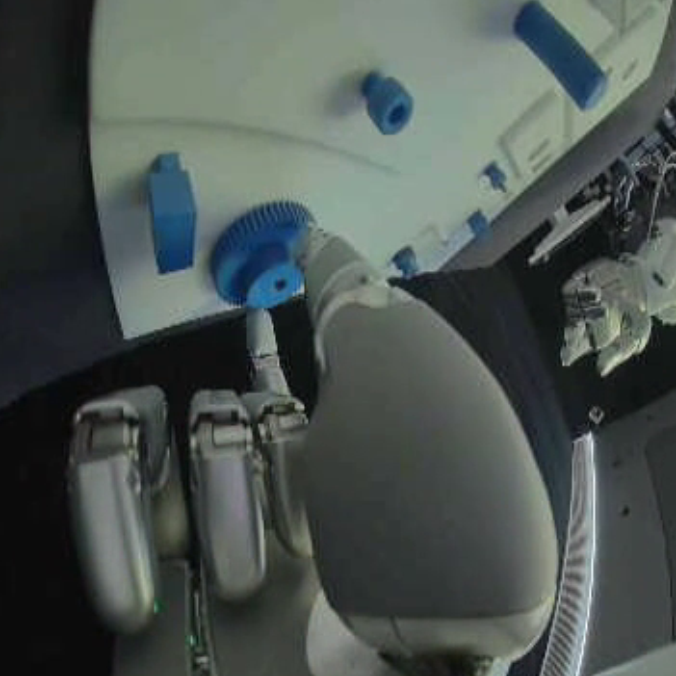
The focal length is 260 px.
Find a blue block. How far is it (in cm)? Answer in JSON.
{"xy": [170, 214], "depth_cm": 6.0}
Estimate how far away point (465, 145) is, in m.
0.134
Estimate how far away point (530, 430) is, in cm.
129.6
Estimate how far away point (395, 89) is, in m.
0.061
